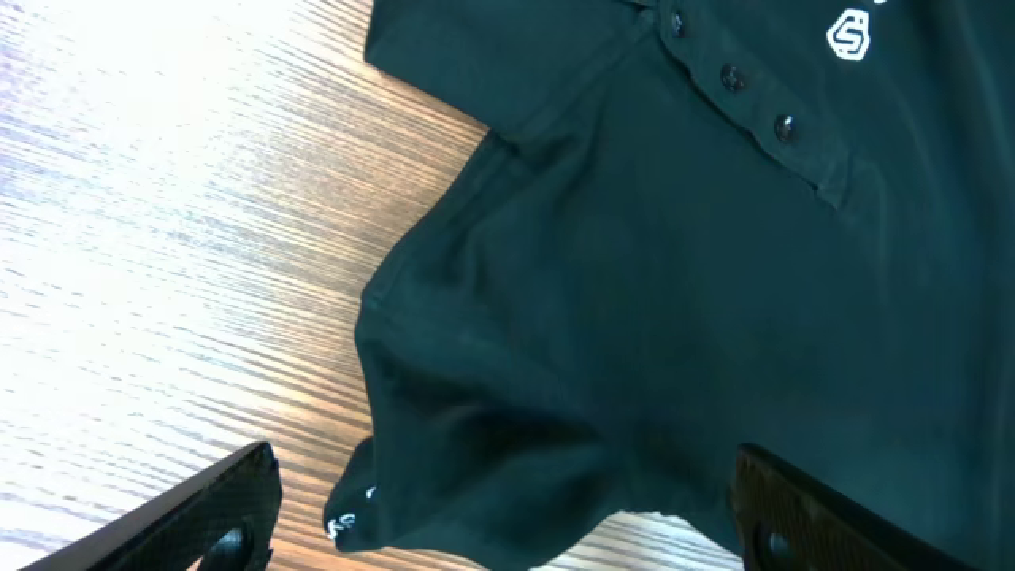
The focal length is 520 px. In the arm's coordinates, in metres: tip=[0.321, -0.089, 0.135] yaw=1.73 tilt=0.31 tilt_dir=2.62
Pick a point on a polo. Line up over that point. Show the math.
Polo: pixel (700, 275)
Where the gripper would land: (444, 294)
Gap right in the picture ≈ 0.128 m
Gap up in the picture ≈ 0.004 m
Picture right, in the arm's axes = (cos(yaw), sin(yaw)) = (cos(1.73), sin(1.73)) = (-0.159, 0.987)
Picture up, in the arm's axes = (-sin(yaw), cos(yaw)) = (-0.987, -0.159)
Move = gap right × picture right + gap up × picture up = 0.128 × (-0.159, 0.987) + 0.004 × (-0.987, -0.159) = (-0.024, 0.126) m
Target = tip + move = (0.321, -0.089) + (-0.024, 0.126) = (0.297, 0.037) m
Distance to move = √((-0.024)² + 0.126²) = 0.128 m
Already lined up (within 0.02 m)? 0.128 ≥ 0.02, so no
